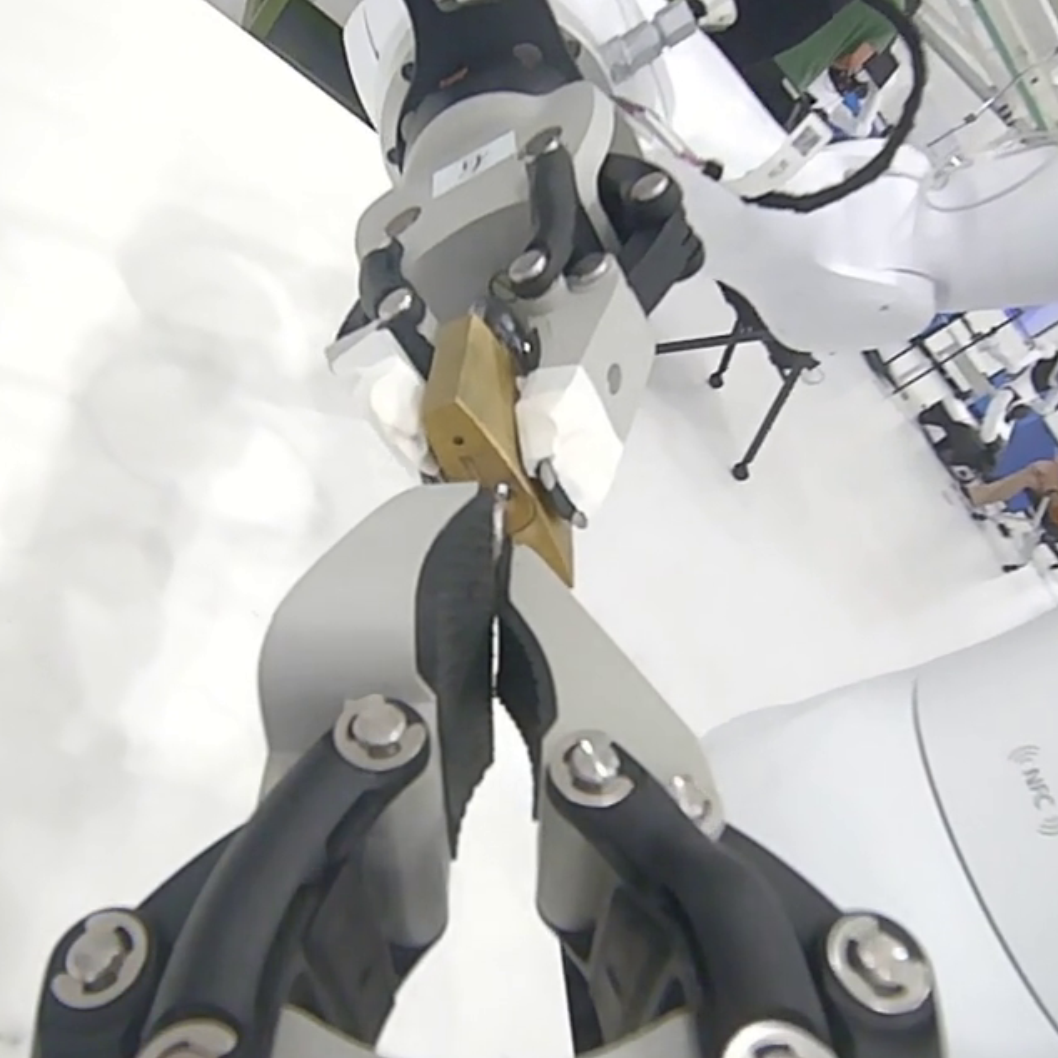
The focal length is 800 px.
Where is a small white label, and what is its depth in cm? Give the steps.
Position in the image: (494, 152)
Edge pixels: (432, 187), (514, 142)
Span in pixels = sqrt((514 - 432)^2 + (187 - 142)^2) = 94 px
Physical span ≈ 2.3 cm
Distance from the camera = focal length * physical span / span in pixels = 800 * 2.3 / 94 = 19.6 cm
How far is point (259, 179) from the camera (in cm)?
46.3
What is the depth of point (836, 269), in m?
0.458
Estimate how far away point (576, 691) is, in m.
0.100
